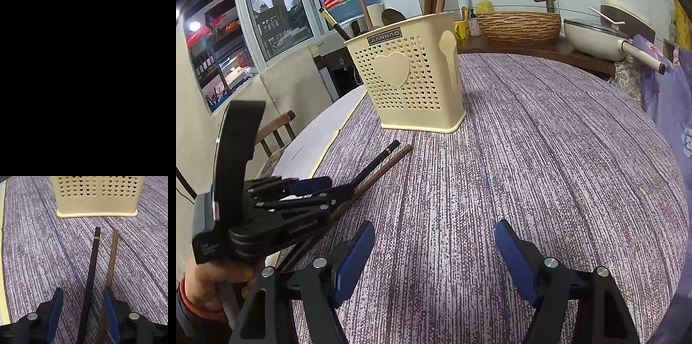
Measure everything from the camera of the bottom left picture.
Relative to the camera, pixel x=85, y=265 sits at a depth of 15.6 cm.
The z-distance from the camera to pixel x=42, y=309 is 8.9 cm.
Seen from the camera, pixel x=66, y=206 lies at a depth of 19.3 cm.
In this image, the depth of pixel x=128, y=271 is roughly 14.8 cm.
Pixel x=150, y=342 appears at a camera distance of 5.5 cm.
